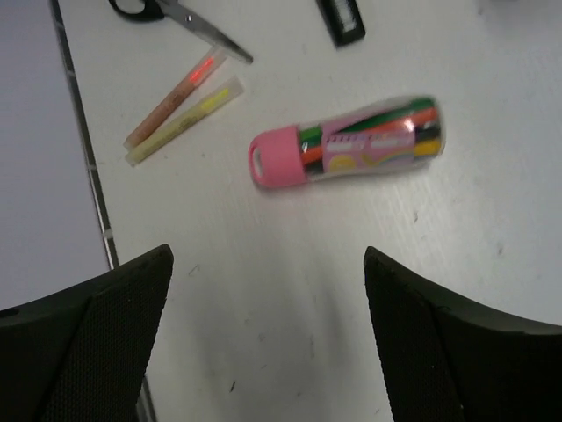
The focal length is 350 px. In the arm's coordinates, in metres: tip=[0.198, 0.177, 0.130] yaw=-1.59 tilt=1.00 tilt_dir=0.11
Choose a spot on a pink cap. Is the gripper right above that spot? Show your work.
Pink cap: pixel (274, 153)
Going straight down, the gripper lands at: (303, 252)
Gap right in the picture ≈ -0.015 m
Gap up in the picture ≈ 0.069 m
Picture right, in the arm's axes = (cos(yaw), sin(yaw)) = (cos(-1.59), sin(-1.59)) = (-0.019, -1.000)
Picture up, in the arm's axes = (-sin(yaw), cos(yaw)) = (1.000, -0.019)
Move = gap right × picture right + gap up × picture up = -0.015 × (-0.019, -1.000) + 0.069 × (1.000, -0.019) = (0.069, 0.014) m
Target = tip + move = (0.198, 0.177) + (0.069, 0.014) = (0.267, 0.191) m
Length of the move = √(0.069² + 0.014²) = 0.070 m
Lined up (within 0.02 m)? 0.070 ≥ 0.02, so no
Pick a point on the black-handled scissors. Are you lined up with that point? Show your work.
Black-handled scissors: pixel (188, 22)
Going straight down, the gripper lands at: (303, 252)
Gap right in the picture ≈ -0.101 m
Gap up in the picture ≈ 0.201 m
Picture right, in the arm's axes = (cos(yaw), sin(yaw)) = (cos(-1.59), sin(-1.59)) = (-0.019, -1.000)
Picture up, in the arm's axes = (-sin(yaw), cos(yaw)) = (1.000, -0.019)
Move = gap right × picture right + gap up × picture up = -0.101 × (-0.019, -1.000) + 0.201 × (1.000, -0.019) = (0.203, 0.097) m
Target = tip + move = (0.198, 0.177) + (0.203, 0.097) = (0.401, 0.274) m
Length of the move = √(0.203² + 0.097²) = 0.225 m
Lined up (within 0.02 m)? 0.225 ≥ 0.02, so no
